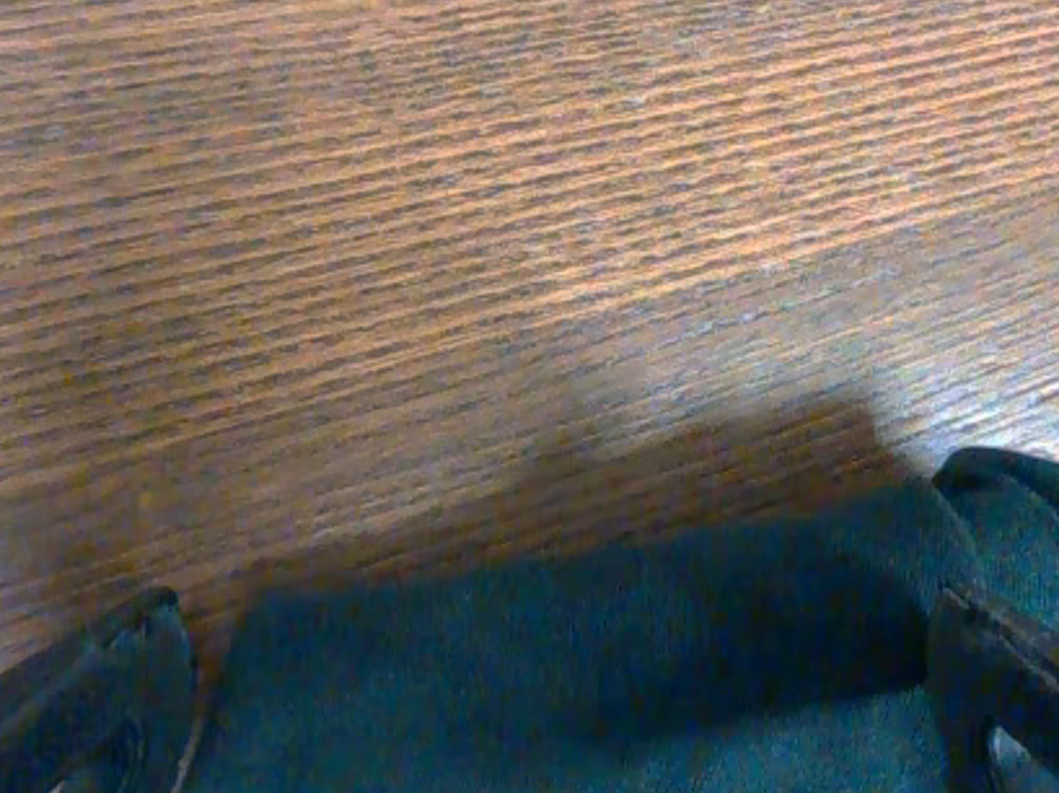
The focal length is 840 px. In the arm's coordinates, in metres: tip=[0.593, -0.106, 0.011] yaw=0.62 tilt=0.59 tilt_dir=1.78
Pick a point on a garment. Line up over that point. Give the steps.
Garment: pixel (692, 667)
Spot straight below the gripper: (544, 619)
Error right in the picture ≈ 0.018 m
Error up in the picture ≈ -0.006 m
Picture right, in the arm's axes = (cos(yaw), sin(yaw)) = (cos(0.62), sin(0.62)) = (0.814, 0.581)
Picture up, in the arm's axes = (-sin(yaw), cos(yaw)) = (-0.581, 0.814)
Move = error right × picture right + error up × picture up = 0.018 × (0.814, 0.581) + (-0.006) × (-0.581, 0.814) = (0.018, 0.006) m
Goal = tip + move = (0.593, -0.106) + (0.018, 0.006) = (0.611, -0.100) m
Distance to move = √(0.018² + 0.006²) = 0.019 m
Already lined up (within 0.02 m)? 0.019 < 0.02, so yes
